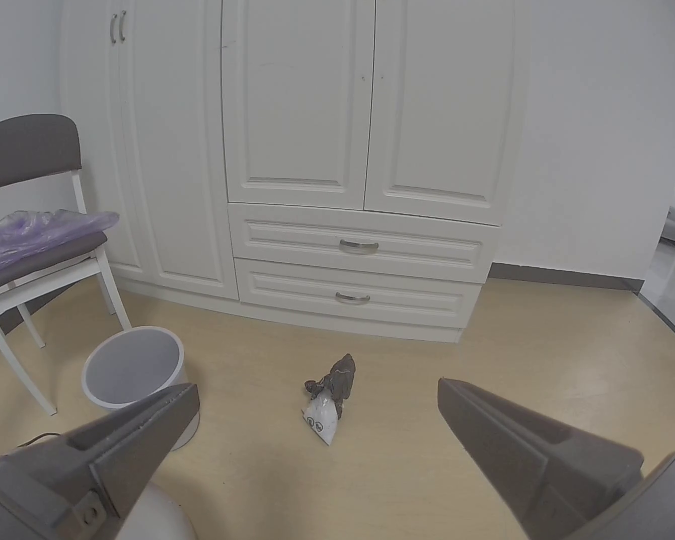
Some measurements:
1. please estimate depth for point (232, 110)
58.6 centimeters
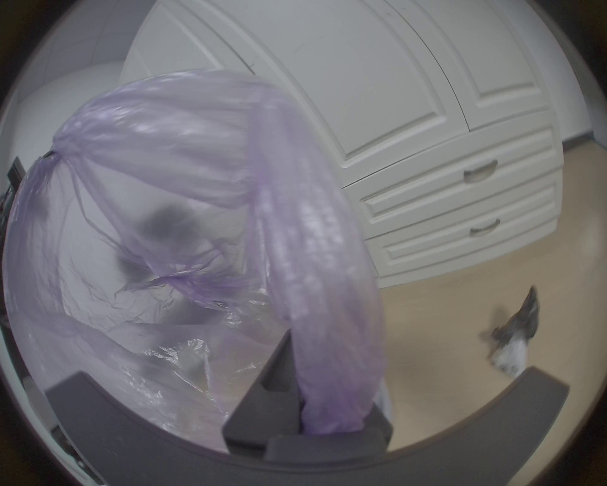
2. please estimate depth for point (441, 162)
30.3 centimeters
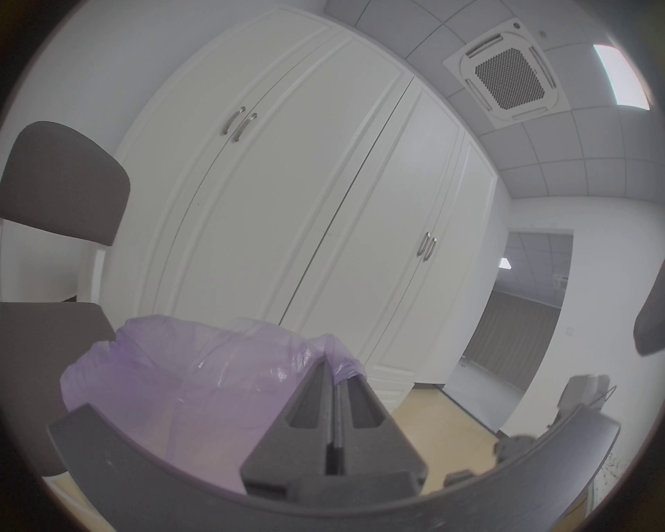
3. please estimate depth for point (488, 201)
79.9 centimeters
